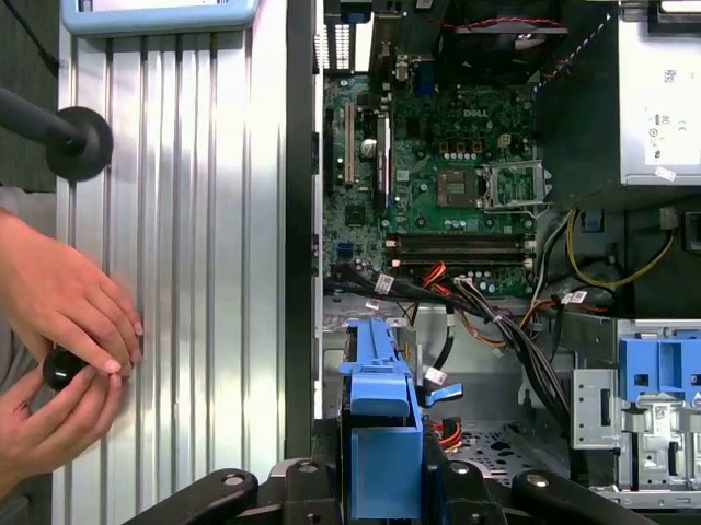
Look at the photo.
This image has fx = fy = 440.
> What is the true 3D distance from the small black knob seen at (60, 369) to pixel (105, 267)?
11.7 centimeters.
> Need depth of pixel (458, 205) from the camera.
47.1 centimeters.
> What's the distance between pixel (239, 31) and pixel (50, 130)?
22.8 centimeters.
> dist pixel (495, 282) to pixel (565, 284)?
8.1 centimeters.
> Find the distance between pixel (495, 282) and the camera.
47.1 centimeters.
